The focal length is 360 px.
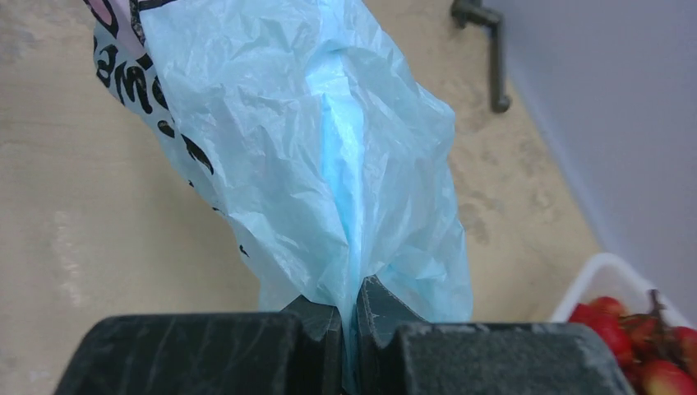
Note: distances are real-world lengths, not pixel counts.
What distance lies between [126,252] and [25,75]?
0.222 metres

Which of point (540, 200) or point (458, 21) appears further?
point (458, 21)

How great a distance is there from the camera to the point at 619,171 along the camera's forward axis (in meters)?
0.496

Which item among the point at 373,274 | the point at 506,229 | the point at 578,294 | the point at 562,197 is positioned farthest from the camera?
the point at 562,197

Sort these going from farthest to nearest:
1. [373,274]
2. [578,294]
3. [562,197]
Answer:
1. [562,197]
2. [578,294]
3. [373,274]

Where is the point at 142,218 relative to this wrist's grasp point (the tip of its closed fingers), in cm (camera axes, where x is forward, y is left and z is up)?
(20.9, 21.2, 1.0)

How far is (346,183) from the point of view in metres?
0.115

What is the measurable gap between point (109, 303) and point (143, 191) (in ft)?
0.367

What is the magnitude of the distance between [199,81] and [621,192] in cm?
57.3

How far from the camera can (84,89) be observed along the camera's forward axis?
38.3 centimetres

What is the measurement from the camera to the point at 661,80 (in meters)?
0.428

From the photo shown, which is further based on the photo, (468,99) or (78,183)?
(468,99)

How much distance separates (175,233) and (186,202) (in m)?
0.035

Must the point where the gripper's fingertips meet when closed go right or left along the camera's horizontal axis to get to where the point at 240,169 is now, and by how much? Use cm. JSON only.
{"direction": "left", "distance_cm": 3.5}

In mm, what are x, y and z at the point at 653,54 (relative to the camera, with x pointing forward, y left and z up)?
(429, -363, 180)

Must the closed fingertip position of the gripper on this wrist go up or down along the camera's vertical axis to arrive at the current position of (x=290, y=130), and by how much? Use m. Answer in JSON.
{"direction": "up", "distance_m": 0.049}

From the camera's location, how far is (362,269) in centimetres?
10.5

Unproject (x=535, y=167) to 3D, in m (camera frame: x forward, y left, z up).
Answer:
(0.530, -0.269, 0.052)

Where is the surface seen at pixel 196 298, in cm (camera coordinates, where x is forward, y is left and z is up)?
(34.7, 15.5, -9.3)

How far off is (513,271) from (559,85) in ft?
1.001

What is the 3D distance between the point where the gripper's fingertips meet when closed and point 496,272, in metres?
0.358

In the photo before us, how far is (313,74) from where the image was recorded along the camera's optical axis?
5.41 inches

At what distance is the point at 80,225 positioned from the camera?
13.36 inches

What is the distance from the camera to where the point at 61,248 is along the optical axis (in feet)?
1.078

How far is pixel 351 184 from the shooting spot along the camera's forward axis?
0.377 feet

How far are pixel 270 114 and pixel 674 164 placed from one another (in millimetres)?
529

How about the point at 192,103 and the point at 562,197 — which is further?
the point at 562,197
